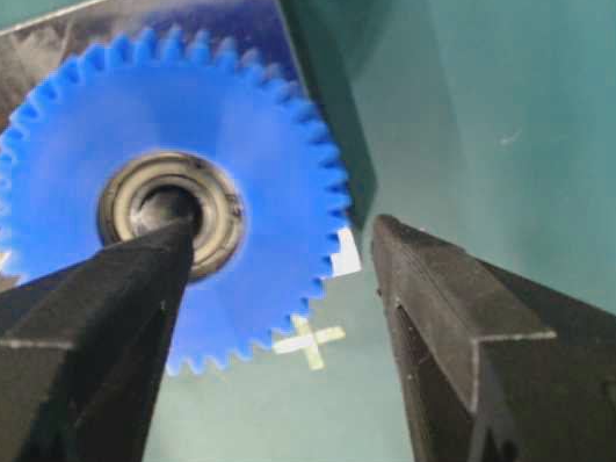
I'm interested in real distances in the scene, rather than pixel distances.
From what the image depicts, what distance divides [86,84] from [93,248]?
40 millimetres

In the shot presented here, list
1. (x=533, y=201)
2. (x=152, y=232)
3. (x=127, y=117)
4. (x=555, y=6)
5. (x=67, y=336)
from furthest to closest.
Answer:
(x=533, y=201)
(x=555, y=6)
(x=127, y=117)
(x=152, y=232)
(x=67, y=336)

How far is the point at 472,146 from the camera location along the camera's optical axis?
0.790ft

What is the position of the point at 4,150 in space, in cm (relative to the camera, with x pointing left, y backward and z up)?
(7.0, -17.1, 1.9)

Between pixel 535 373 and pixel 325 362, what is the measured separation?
20.5 centimetres

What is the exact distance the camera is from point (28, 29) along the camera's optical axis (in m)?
0.212

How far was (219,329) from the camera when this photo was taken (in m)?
0.190

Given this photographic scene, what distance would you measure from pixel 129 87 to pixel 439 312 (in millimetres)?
93

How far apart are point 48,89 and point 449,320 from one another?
0.112 m

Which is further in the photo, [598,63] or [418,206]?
[418,206]

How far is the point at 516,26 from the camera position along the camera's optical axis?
22.3 centimetres

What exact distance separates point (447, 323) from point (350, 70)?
0.475ft

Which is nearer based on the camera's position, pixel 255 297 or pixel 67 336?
pixel 67 336

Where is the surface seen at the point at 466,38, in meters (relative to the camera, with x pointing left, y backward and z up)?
(-0.047, -0.226, 0.057)

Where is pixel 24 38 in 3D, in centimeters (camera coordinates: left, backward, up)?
(8.1, -21.4, 5.5)

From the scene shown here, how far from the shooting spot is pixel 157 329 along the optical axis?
0.132 m

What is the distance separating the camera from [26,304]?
100 millimetres

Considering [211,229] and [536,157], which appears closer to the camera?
[211,229]

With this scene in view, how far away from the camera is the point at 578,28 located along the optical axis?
0.727 feet

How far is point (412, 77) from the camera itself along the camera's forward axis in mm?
232

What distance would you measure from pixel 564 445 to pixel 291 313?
115 mm

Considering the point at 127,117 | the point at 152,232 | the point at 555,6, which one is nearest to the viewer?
the point at 152,232

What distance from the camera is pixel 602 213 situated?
0.248m
